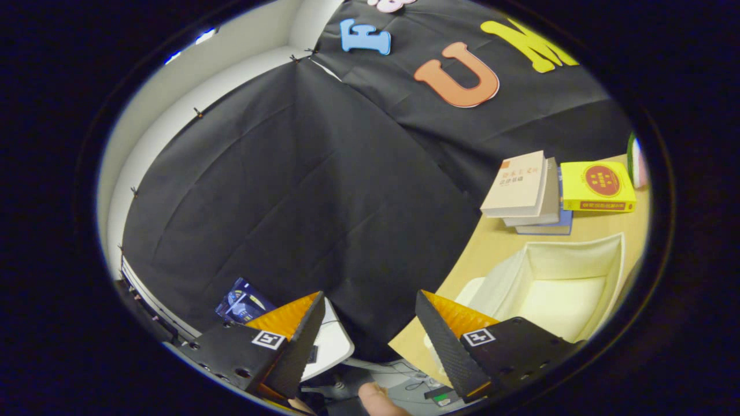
The wooden table at (492, 242) is at a depth of fifty-one centimetres.
The z-distance from the camera to the point at (321, 112) is seventy-nine centimetres.
From the camera's viewpoint, the farther of the point at (498, 175) and the point at (457, 341) is the point at (498, 175).
The camera is separated from the point at (321, 287) by eighty-two centimetres.
